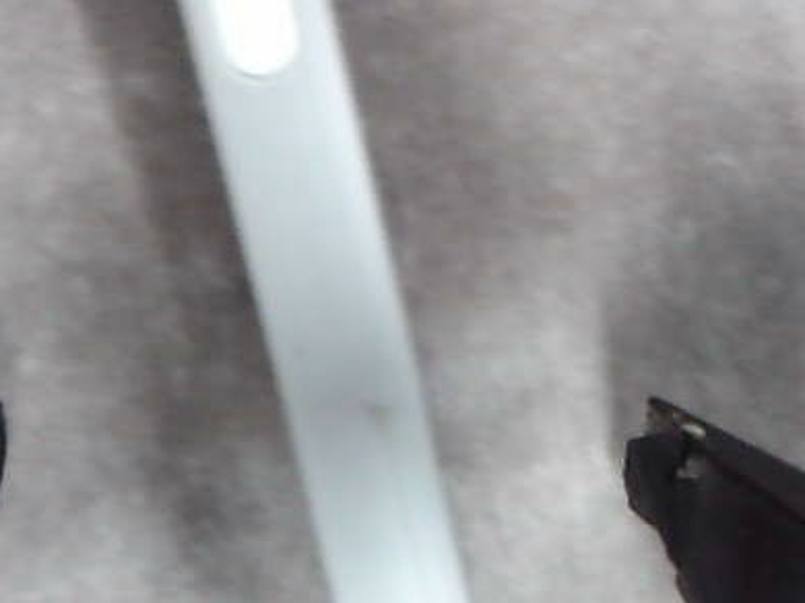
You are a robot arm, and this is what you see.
Estimate the sideways and vertical offset of the handle @ 306,224 from the gripper's line of sight.
(a) 0cm left, 3cm up (b) 0cm left, 3cm down
-> a
